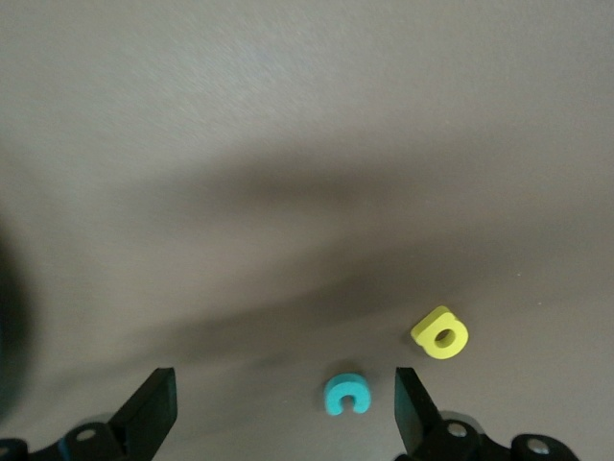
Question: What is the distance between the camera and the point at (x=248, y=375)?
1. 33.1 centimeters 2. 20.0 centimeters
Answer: 2

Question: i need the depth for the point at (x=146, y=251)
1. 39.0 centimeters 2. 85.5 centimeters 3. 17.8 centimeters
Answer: 3

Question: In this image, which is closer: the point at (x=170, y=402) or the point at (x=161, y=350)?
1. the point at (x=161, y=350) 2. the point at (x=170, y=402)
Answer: 2

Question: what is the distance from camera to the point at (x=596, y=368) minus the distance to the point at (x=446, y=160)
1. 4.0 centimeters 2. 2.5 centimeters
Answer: 1

